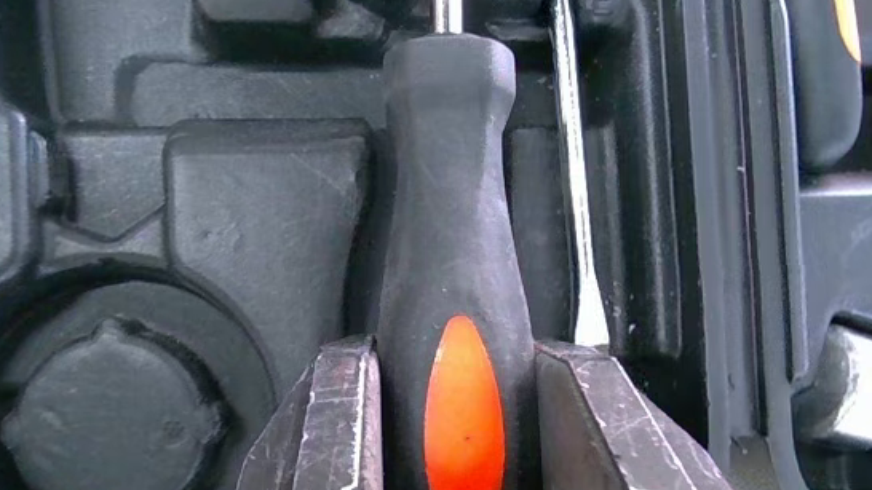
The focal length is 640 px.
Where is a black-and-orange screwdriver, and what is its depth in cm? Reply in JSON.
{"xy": [454, 356], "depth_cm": 8.3}
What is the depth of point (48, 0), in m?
0.11
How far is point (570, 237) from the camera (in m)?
0.12
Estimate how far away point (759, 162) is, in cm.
10.8
